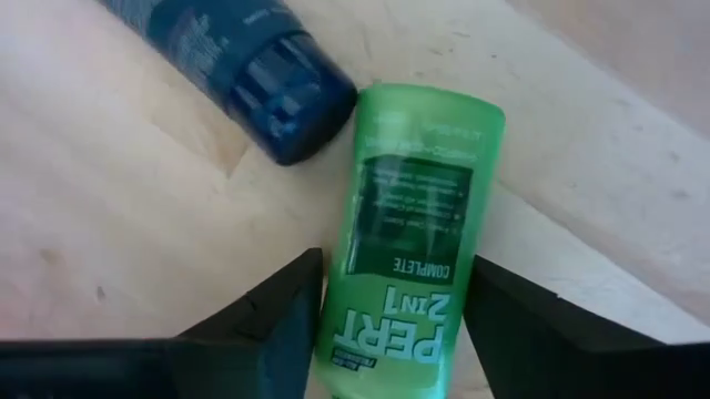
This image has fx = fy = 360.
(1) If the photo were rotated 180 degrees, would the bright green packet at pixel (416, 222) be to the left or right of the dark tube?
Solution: left
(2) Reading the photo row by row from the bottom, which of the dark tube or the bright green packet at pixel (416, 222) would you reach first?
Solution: the bright green packet
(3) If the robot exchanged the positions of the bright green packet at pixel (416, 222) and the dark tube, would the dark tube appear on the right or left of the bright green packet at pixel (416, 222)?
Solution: right
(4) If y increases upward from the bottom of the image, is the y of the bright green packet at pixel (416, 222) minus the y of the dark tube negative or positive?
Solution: negative
